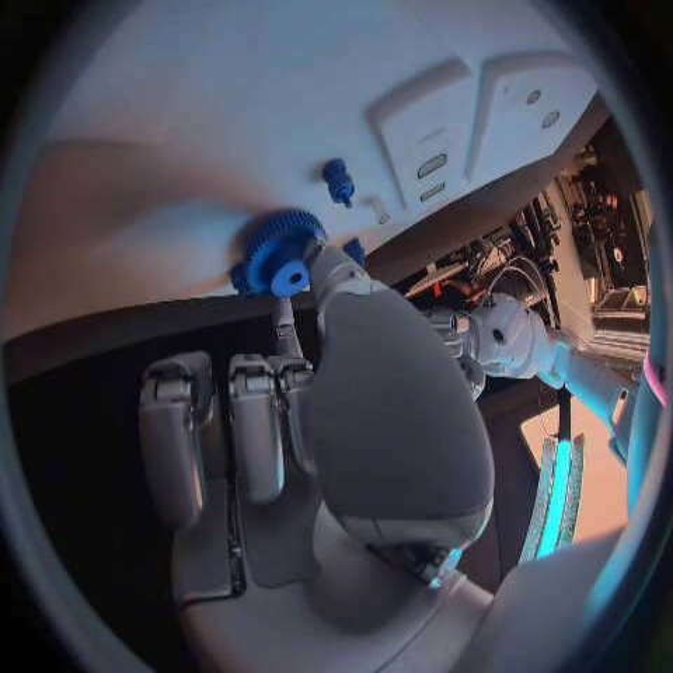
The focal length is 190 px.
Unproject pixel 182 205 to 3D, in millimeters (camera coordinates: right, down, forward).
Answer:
(-68, -48, 63)

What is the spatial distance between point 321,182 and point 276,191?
0.087ft

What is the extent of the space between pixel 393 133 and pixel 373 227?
0.108 m

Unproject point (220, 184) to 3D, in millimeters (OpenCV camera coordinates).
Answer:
(-50, -55, 67)

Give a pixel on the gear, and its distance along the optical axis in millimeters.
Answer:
[275,251], 121 millimeters

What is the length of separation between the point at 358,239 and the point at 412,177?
0.275 ft

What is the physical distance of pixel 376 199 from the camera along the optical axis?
130 mm

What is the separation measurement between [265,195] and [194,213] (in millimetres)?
38

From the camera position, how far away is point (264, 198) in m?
0.088

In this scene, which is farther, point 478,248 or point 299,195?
point 478,248

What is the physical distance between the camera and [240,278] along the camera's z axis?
5.10 inches

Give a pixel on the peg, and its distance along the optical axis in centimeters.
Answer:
(338, 181), 8.6 centimeters

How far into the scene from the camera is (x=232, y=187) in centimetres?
7.1

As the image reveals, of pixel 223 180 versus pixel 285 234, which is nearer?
pixel 223 180

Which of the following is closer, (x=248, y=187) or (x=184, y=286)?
(x=248, y=187)

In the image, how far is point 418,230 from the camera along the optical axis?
233mm

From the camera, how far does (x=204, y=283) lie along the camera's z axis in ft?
0.414

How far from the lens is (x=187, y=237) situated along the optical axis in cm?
8.1

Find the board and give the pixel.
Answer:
(182, 86)

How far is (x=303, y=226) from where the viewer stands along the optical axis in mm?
116
